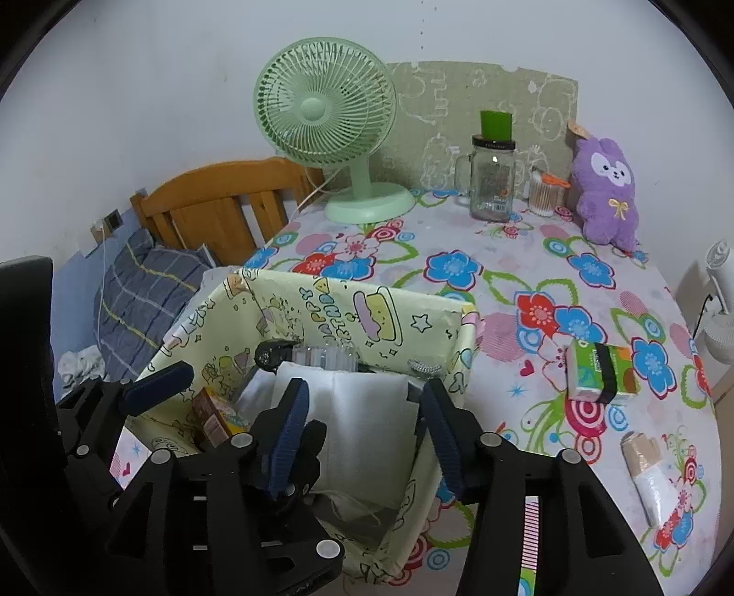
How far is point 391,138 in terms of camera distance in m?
0.510

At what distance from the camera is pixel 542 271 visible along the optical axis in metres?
0.320

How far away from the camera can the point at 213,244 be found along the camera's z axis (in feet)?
2.887

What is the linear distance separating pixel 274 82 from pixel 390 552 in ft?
1.610

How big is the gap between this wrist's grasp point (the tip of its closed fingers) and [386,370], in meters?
0.091

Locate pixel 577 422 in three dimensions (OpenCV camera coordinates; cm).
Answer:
(18.2, 9.3, 17.7)

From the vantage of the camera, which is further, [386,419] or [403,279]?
[403,279]

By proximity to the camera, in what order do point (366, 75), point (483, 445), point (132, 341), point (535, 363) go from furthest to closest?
point (132, 341) → point (366, 75) → point (535, 363) → point (483, 445)

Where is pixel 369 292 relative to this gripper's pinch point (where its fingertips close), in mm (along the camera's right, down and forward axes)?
(2, -50, 53)

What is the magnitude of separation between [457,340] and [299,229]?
420 mm

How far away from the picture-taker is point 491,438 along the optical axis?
0.236 feet

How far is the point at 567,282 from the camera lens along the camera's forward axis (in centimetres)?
29.8

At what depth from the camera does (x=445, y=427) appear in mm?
84

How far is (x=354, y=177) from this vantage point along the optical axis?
1.562 feet

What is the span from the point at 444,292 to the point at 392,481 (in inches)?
9.26

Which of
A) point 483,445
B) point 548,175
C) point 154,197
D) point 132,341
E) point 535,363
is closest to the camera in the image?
point 483,445

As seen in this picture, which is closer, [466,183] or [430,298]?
[430,298]

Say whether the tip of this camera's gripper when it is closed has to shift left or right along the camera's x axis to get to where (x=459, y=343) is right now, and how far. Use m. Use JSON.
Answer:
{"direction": "right", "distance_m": 0.049}

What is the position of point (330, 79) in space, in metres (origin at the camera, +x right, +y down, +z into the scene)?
(-0.044, -0.305, 0.271)

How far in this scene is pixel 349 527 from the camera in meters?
0.148

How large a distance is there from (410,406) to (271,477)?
82 millimetres

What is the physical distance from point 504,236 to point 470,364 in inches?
13.25

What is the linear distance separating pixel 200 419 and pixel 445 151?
1.947ft

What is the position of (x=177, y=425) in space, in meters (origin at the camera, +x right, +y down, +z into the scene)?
(-0.147, 0.088, 0.174)

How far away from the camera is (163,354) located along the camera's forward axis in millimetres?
168

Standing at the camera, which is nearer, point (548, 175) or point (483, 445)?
point (483, 445)

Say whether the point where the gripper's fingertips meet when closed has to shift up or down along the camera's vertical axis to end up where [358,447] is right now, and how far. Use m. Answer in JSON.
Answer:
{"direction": "down", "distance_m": 0.032}
